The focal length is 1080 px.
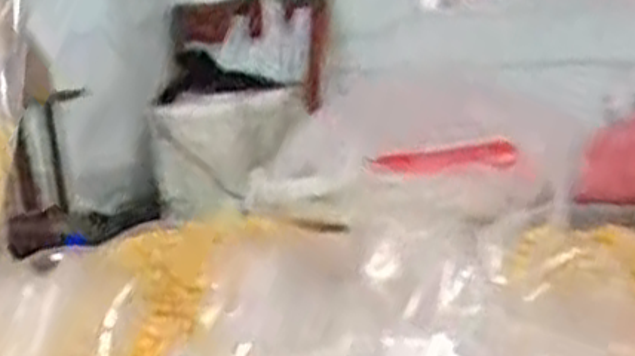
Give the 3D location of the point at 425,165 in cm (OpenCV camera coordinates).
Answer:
(18.8, -2.2, 188.1)

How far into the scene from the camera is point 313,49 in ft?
9.060

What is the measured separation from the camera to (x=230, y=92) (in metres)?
2.740

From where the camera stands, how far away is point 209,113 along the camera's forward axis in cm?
267.3

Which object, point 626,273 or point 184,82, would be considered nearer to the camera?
point 626,273

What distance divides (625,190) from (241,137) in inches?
49.76

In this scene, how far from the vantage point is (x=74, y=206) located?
2.846m

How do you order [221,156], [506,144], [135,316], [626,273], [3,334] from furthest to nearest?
1. [221,156]
2. [506,144]
3. [135,316]
4. [626,273]
5. [3,334]

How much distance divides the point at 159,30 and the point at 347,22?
1.774 ft

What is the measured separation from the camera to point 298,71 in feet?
9.389

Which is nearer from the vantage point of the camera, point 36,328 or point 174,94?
point 36,328

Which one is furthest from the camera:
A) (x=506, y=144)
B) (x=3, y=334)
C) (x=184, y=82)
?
(x=184, y=82)

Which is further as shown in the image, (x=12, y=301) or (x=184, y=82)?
(x=184, y=82)

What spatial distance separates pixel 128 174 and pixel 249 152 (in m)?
0.352

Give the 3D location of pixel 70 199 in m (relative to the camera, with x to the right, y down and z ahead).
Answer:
(-0.645, 0.056, 2.820)

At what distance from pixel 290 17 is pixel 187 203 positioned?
0.549 meters

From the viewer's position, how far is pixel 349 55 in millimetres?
2686

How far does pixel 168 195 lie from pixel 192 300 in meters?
1.514

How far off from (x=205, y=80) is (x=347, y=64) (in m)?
0.365

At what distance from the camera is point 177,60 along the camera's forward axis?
2.794 m

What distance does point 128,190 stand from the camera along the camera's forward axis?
2.707 meters

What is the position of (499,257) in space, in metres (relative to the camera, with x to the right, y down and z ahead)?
(0.155, 0.067, 0.913)

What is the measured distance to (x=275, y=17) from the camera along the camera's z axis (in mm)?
2789
